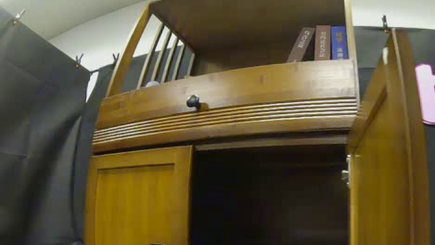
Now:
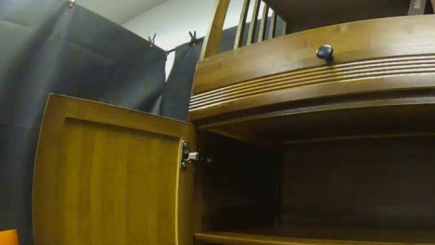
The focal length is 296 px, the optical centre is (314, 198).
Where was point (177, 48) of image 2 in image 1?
[101, 69]
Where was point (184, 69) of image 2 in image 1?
[103, 91]
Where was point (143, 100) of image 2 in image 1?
[63, 121]
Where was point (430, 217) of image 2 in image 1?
[306, 234]
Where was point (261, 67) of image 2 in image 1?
[149, 109]
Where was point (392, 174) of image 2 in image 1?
[271, 196]
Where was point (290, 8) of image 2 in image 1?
[199, 41]
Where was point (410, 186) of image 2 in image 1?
[287, 208]
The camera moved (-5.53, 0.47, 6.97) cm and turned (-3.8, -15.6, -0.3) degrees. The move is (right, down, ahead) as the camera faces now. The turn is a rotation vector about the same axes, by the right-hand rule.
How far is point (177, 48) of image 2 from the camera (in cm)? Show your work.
Same point in image 1: (101, 69)
Lens distortion: too large to triangulate
Depth by eye: about 75.6 cm
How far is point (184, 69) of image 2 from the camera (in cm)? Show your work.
Same point in image 1: (103, 91)
Lens distortion: too large to triangulate
Depth by eye: about 73.3 cm
